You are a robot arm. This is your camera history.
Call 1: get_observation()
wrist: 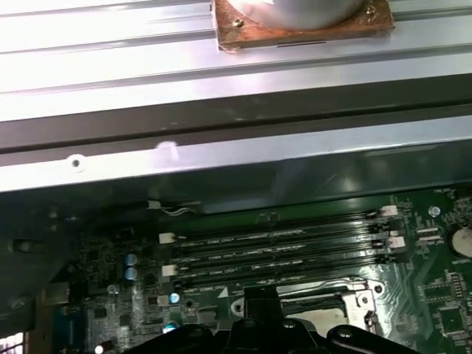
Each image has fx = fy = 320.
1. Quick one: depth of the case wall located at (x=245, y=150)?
82 mm.
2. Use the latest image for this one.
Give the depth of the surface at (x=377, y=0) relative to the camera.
282 mm.
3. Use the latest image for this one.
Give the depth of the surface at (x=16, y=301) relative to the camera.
150 mm.
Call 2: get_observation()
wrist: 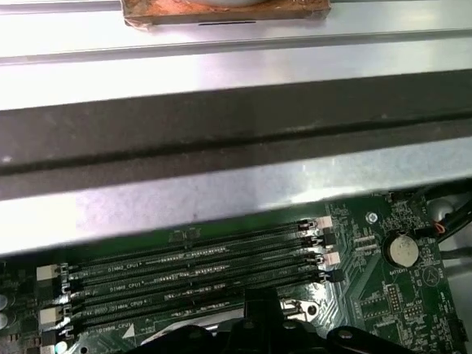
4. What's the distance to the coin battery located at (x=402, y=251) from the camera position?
199 mm.
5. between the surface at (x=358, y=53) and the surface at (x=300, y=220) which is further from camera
The surface at (x=358, y=53).
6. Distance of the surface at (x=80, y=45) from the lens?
220 mm.
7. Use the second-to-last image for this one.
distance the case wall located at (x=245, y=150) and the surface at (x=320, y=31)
239 mm.
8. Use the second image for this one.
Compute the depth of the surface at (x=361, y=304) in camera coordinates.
195 mm.
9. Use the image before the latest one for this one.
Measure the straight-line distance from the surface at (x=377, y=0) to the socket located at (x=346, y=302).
257 mm.
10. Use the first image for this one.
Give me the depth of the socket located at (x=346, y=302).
206 mm.
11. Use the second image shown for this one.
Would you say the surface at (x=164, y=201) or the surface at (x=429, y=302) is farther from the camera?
The surface at (x=429, y=302).
